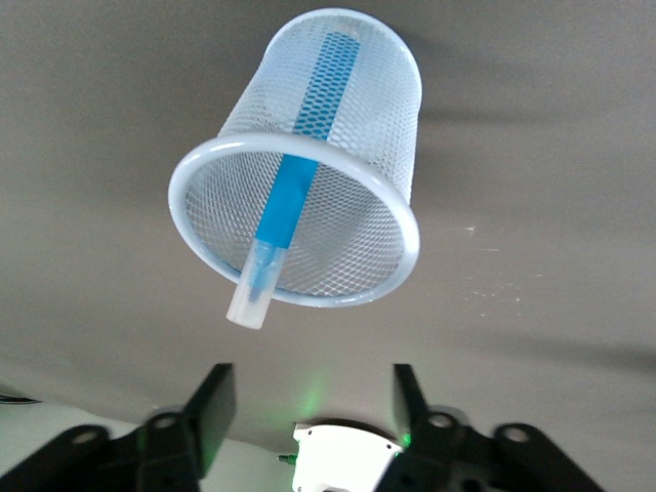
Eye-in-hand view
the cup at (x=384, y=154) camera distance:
11.9 cm
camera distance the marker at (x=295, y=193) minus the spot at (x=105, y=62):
-6.5 cm
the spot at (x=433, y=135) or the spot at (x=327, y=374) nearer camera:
The spot at (x=433, y=135)
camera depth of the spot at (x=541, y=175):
21.6 cm
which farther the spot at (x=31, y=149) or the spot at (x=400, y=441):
The spot at (x=400, y=441)
